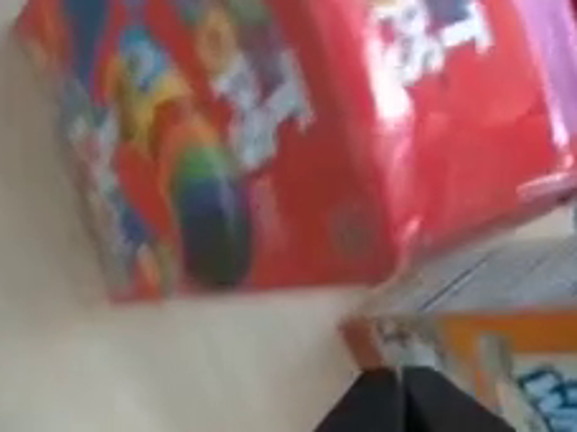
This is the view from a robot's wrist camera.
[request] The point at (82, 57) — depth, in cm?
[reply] 16.0 cm
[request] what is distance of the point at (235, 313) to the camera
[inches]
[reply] 8.2 in
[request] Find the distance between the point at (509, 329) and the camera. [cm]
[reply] 17.4 cm
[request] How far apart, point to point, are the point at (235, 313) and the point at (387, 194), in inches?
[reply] 4.5 in
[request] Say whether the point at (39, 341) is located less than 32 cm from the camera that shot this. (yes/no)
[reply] Yes
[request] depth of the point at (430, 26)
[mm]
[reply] 103 mm
